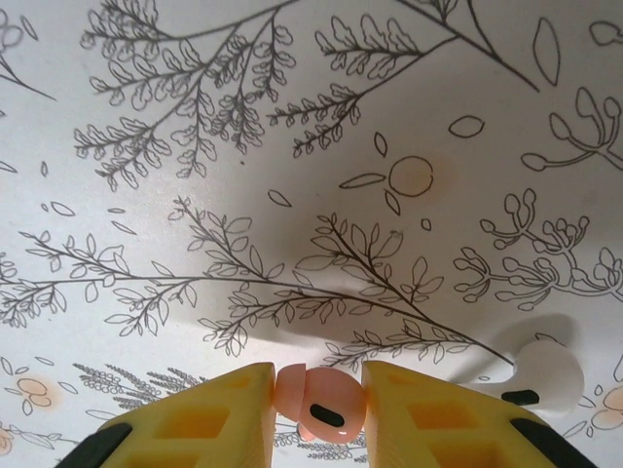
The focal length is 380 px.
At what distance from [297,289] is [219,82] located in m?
0.05

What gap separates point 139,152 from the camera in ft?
0.26

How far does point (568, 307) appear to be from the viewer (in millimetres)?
92

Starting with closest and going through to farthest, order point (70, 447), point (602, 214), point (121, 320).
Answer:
point (602, 214), point (121, 320), point (70, 447)

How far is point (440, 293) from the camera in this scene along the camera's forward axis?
9.2cm

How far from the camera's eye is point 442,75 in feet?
0.22

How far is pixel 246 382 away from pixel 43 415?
0.312 ft

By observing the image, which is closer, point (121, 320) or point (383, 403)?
point (383, 403)

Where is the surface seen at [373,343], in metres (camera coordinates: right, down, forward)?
(0.016, 0.029, 0.101)

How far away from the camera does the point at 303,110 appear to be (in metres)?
0.07

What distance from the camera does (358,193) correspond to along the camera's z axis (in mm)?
80

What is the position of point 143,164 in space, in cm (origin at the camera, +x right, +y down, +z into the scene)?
(-3.6, -1.5, 8.0)

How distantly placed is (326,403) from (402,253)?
3.8 centimetres

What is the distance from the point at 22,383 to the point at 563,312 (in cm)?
15.8

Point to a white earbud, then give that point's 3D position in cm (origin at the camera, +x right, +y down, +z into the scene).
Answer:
(540, 375), at (5.3, 3.3, 8.8)

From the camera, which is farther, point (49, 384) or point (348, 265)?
point (49, 384)

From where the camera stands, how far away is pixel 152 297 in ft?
0.32

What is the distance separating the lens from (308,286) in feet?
0.30
